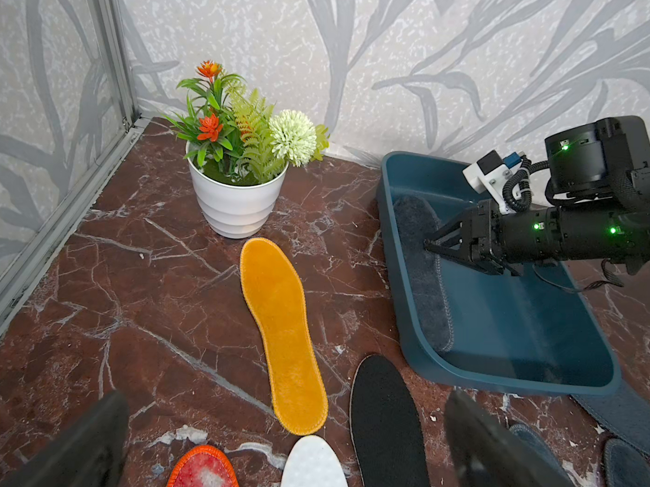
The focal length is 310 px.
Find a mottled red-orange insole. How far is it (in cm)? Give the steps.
Position in the image: (202, 486)
Opposite edges: (169, 479), (236, 479)
Span in pixels = 236 − 169 = 67 px
Actual span ≈ 5.9 cm
Depth = focal length × actual span ÷ span in pixels = 310 × 5.9 ÷ 67 = 27.3 cm
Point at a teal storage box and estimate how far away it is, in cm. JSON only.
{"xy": [530, 342], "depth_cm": 43.1}
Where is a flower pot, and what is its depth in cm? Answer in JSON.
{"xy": [236, 208], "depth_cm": 38.4}
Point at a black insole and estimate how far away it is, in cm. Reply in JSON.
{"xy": [385, 425], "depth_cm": 33.4}
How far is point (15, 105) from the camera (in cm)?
38.8
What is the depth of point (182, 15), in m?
0.50
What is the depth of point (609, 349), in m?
0.36
